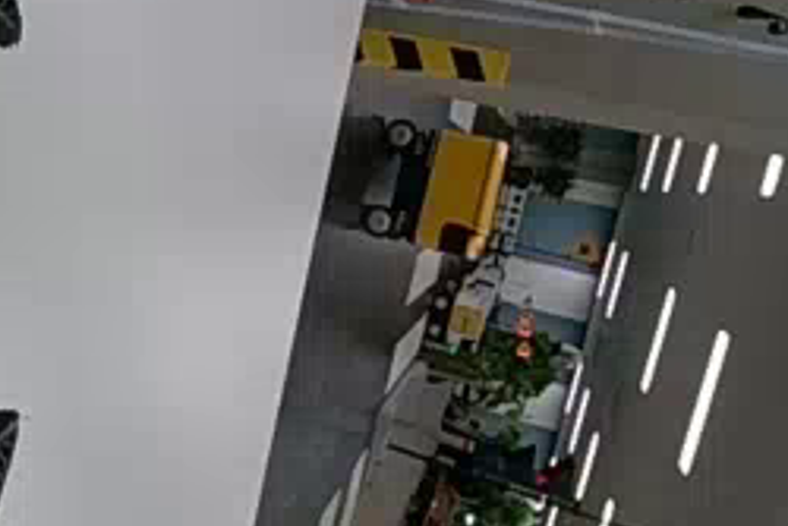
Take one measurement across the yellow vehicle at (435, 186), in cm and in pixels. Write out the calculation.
Physical size ≈ 69.6 cm
Opposite edges: (421, 243), (450, 130)
Size in the image = sqrt((450 - 421)^2 + (243 - 130)^2) = 117 px
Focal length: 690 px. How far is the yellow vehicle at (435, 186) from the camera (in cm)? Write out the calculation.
Distance from the camera = focal length * physical size / size in the image = 690 * 69.6 / 117 = 410.5 cm
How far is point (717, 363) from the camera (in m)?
5.62
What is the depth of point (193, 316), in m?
0.41
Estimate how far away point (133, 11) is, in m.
0.29
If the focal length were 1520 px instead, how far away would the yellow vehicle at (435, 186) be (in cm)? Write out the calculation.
Distance from the camera = focal length * physical size / size in the image = 1520 * 69.6 / 117 = 904.2 cm
